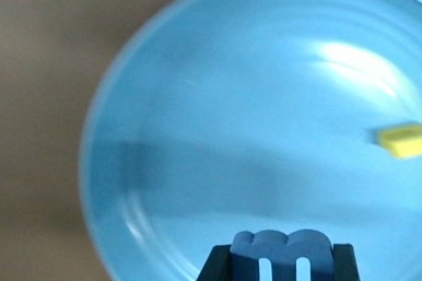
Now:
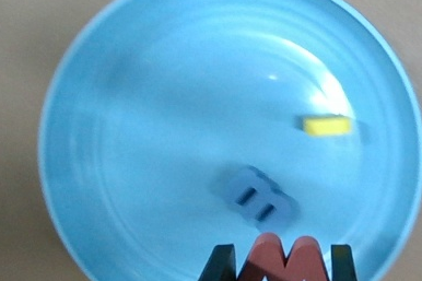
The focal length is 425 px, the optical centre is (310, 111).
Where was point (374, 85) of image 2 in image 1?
out of view
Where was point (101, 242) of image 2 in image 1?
out of view
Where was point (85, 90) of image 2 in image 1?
[127, 122]
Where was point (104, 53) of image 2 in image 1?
[144, 78]
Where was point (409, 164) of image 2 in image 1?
out of view
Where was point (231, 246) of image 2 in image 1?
on the gripper
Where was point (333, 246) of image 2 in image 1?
on the gripper
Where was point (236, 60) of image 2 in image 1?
[299, 72]
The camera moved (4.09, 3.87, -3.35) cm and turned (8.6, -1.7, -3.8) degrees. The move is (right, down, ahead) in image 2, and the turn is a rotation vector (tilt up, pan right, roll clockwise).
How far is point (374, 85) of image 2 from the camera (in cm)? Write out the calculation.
Same point in image 1: out of view, so can't triangulate
Estimated depth ≈ 22.6 cm
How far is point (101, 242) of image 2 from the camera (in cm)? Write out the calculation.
Same point in image 1: out of view, so can't triangulate
Estimated depth ≈ 22.9 cm
